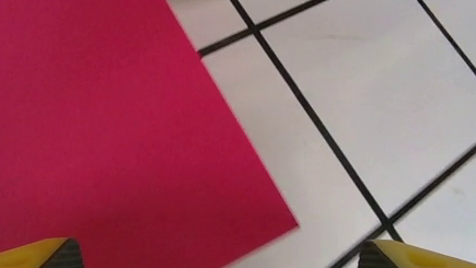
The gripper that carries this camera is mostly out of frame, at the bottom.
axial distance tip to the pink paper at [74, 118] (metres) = 0.046
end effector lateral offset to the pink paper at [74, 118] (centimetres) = 4.4 left
